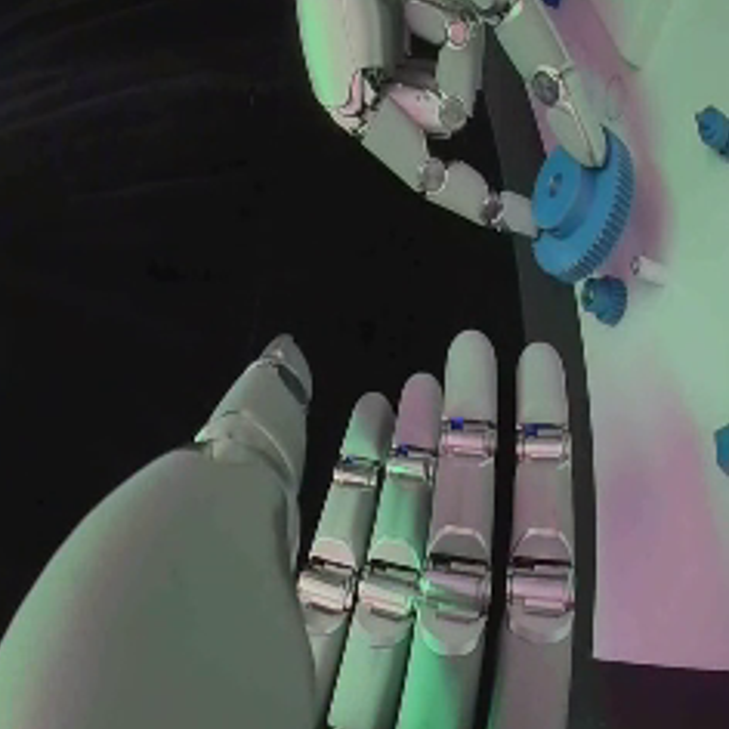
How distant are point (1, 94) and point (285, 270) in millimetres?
1069

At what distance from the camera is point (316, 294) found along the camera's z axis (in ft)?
2.22

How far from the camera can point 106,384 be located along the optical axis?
2.033ft

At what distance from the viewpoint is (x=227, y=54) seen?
2.907 feet

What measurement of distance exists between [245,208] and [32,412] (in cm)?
49.5

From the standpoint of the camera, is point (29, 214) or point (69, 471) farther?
point (29, 214)

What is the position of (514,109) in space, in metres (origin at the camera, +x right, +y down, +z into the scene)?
(0.159, -0.210, 0.416)

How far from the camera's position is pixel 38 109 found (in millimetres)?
857

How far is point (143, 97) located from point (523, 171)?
0.86m

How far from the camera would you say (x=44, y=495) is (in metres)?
0.55

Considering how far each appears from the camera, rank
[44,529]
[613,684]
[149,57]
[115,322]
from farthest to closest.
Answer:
[149,57]
[115,322]
[44,529]
[613,684]

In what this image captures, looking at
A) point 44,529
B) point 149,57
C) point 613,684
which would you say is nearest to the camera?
point 613,684

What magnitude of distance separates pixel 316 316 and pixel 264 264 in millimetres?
123

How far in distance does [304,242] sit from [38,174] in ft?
2.21

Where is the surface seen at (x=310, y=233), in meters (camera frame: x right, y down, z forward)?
(-0.085, -0.179, 0.718)

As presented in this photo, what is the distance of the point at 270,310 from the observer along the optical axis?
26.33 inches

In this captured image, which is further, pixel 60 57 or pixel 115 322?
pixel 60 57

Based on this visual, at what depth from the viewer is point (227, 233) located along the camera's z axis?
2.370 ft

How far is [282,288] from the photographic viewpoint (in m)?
0.68

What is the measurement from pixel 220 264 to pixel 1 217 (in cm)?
60.2

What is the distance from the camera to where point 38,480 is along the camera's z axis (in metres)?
0.57

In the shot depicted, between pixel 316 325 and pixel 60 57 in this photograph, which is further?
pixel 60 57

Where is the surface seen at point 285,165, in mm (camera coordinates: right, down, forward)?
(-132, -301, 773)
